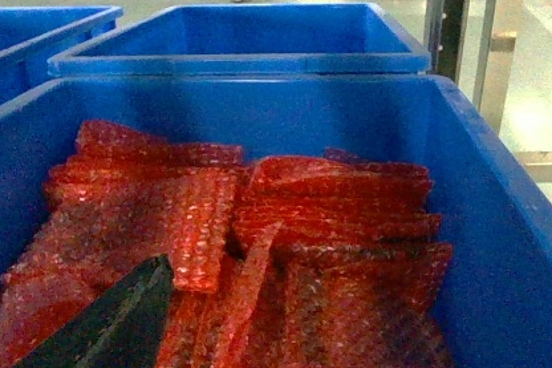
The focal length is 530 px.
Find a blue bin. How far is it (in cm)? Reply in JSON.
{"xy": [210, 39], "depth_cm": 93.0}
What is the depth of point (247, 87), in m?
0.474
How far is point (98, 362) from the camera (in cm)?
7.2
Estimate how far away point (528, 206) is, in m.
0.256
